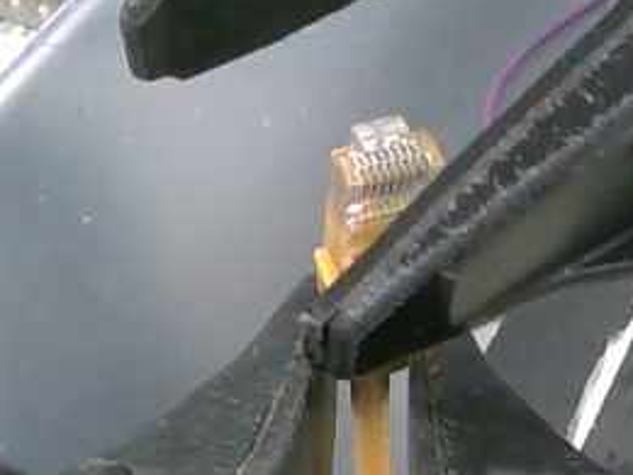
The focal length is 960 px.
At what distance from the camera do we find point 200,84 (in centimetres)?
58.7

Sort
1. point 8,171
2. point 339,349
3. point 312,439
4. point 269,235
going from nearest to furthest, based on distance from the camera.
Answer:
point 312,439, point 339,349, point 269,235, point 8,171

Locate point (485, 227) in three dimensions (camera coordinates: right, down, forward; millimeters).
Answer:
(15, -1, 85)

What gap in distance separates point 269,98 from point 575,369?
0.248 meters

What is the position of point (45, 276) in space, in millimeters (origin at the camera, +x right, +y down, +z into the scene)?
(-143, 20, 527)

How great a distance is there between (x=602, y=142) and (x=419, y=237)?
0.063 ft

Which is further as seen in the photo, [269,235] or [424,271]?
[269,235]

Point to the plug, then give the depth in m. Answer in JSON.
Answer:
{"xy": [385, 183], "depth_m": 0.107}

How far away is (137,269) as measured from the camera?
1.683ft

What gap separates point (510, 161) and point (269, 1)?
4.8 centimetres

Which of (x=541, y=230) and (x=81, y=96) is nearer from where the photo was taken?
(x=541, y=230)

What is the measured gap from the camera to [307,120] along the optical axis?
0.544 m

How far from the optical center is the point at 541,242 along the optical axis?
92 millimetres

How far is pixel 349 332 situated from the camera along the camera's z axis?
0.327 ft

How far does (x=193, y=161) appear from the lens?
54.9cm

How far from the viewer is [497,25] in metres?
0.550

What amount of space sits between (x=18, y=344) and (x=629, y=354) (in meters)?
0.301

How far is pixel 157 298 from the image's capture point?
1.635ft
